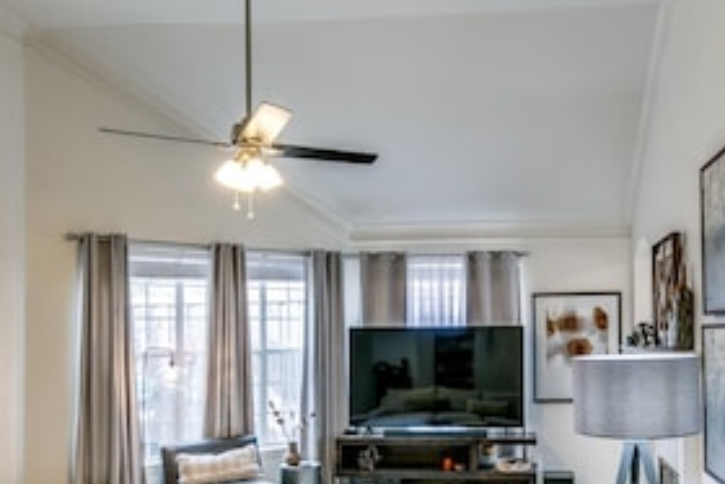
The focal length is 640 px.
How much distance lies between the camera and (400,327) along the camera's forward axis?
597 cm

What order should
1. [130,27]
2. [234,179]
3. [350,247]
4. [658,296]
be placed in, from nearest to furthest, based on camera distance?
1. [234,179]
2. [658,296]
3. [130,27]
4. [350,247]

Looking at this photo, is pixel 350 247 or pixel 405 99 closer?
pixel 405 99

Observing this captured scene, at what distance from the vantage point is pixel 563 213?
6.01 metres

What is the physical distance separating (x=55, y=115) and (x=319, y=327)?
2619 millimetres

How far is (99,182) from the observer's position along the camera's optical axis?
17.8 ft

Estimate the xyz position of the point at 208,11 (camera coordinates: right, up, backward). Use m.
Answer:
(-0.94, 1.45, -4.66)

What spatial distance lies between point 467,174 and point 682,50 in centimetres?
242

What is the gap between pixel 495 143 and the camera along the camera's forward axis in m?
5.36

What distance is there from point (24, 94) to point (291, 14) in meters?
2.07

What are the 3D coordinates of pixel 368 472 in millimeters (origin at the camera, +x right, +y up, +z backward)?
(89, -2026, -5386)

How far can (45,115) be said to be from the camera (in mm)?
5263

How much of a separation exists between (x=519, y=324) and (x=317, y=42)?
3.02 meters

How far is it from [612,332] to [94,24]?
4.88m

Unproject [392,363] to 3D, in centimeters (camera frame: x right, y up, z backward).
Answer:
(32, -115, -581)

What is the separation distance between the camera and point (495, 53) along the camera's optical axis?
15.0ft

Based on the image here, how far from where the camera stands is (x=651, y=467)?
7.50ft

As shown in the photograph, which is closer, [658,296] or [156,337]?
[658,296]

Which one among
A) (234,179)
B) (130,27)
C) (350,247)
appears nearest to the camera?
(234,179)

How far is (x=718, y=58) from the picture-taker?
9.05ft

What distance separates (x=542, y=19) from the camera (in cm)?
424

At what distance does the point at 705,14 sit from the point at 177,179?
418 cm

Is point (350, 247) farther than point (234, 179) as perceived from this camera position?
Yes
